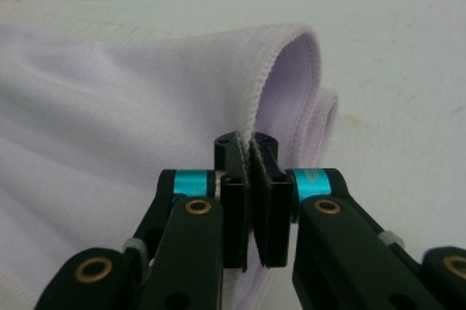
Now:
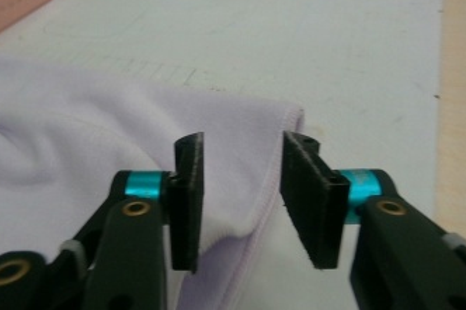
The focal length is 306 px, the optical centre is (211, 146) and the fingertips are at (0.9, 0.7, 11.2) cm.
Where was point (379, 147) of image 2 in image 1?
[431, 146]
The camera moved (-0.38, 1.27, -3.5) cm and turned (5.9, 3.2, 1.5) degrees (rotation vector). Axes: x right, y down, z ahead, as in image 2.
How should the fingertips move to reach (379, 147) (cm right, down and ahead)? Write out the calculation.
In image 1: (431, 146)
Lens distortion: small
Corrected for the turn = (431, 146) rotated by (-5.9, -3.2, -1.5) degrees = (407, 172)
Disparity in x = 407 - 379 = 28 px
Pixels from centre = 407 - 211 = 196 px
Depth = (focal length · move right - pixels from centre · move ahead) / disparity = (306 · (-0.38) - 196 · (-3.5)) / 28 = (-116.28 - (-686)) / 28 = 569.72 / 28 = 20.3 cm
Right of the camera = (x - centre x) · depth / focal length = (379 - 211) · 20.3 / 306 = 11.1 cm
Down from the camera = (y - centre y) · depth / focal length = (147 - 146) · 20.3 / 306 = 0.1 cm
From the fingertips = (right, down, depth) - fingertips = (11.1, 0.1, 20.3) - (0.9, 0.7, 11.2) = (10.2, -0.6, 9.1) cm
Between the fingers? no
